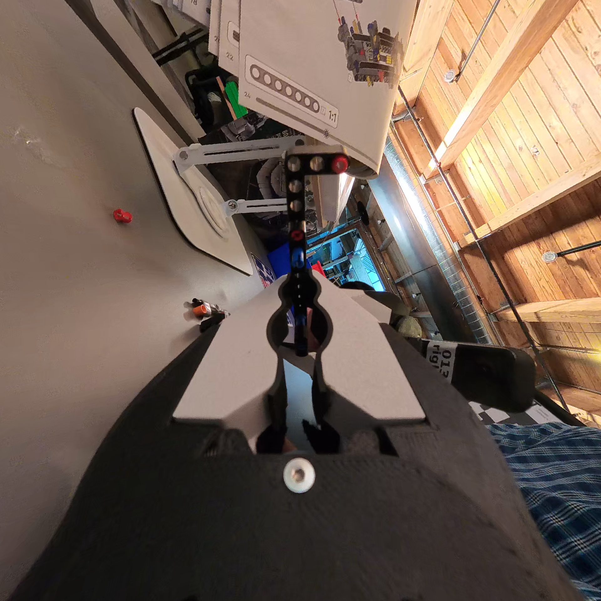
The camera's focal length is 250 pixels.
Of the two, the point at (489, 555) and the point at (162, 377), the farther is the point at (162, 377).
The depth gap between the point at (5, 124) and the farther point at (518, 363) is 2 in.
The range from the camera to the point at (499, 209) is 137 in.
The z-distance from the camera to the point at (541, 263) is 125 in.
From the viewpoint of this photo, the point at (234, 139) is 18 in away.
